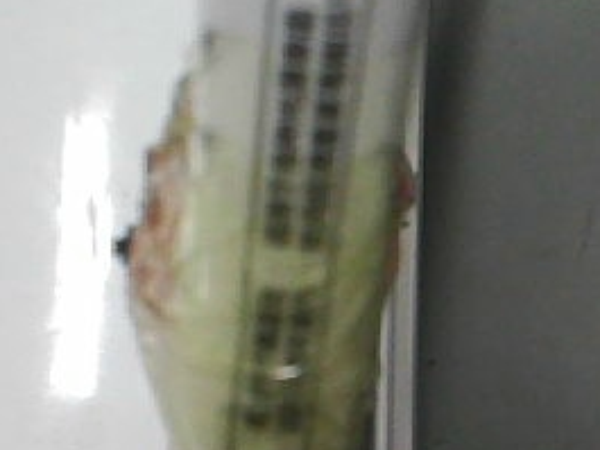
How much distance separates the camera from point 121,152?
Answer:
25.4 cm
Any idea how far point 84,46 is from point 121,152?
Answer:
2.7 cm
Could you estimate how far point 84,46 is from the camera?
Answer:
25.8 cm
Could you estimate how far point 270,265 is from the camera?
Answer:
8.4 cm
